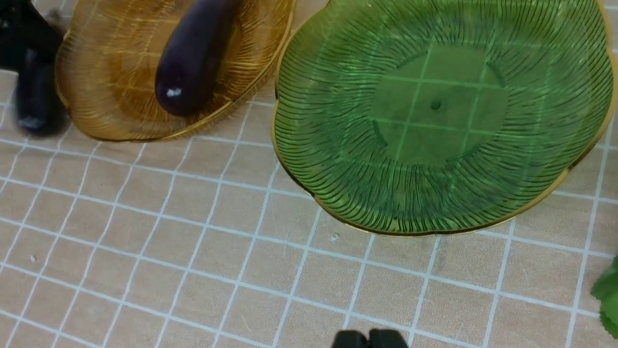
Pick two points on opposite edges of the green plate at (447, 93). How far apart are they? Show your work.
Physical span ~ 23.3 cm
Opposite edges: (274, 116), (610, 116)
Span in the image = 610 - 274 = 336 px
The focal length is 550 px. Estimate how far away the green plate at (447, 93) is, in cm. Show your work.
Depth = focal length * physical span / span in the image = 550 * 23.3 / 336 = 38.1 cm
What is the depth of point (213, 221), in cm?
45.0
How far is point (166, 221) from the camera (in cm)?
46.6
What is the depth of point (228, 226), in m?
0.444
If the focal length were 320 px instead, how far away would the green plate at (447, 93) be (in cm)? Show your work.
Depth = focal length * physical span / span in the image = 320 * 23.3 / 336 = 22.2 cm
